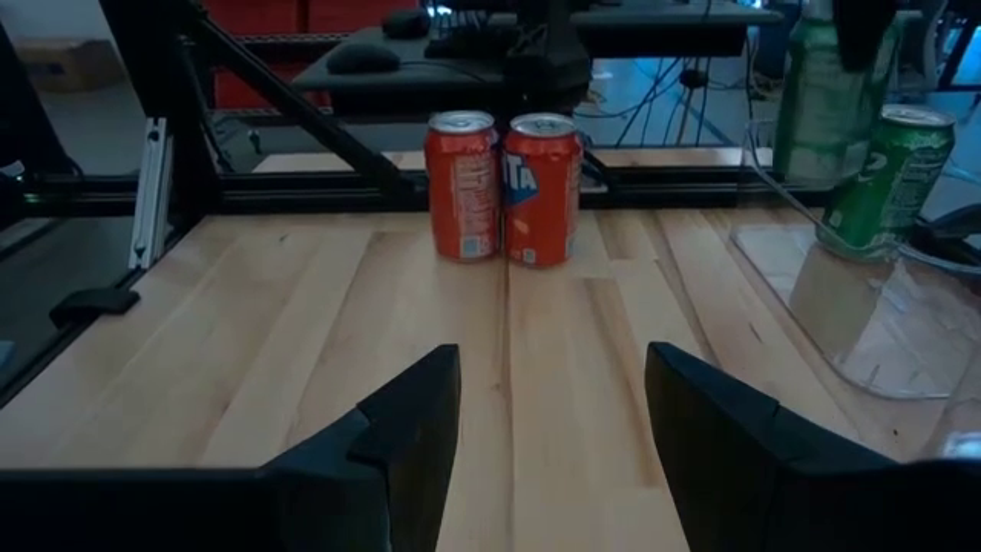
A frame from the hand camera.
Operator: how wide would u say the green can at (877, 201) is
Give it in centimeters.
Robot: 5.8 centimeters
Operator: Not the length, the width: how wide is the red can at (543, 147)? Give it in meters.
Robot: 0.060 meters
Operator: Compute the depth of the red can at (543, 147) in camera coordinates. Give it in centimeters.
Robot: 38.6 centimeters
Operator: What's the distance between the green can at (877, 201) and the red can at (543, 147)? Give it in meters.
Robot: 0.294 meters
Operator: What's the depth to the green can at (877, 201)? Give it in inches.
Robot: 16.5 inches
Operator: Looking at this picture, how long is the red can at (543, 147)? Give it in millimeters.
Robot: 129 millimeters
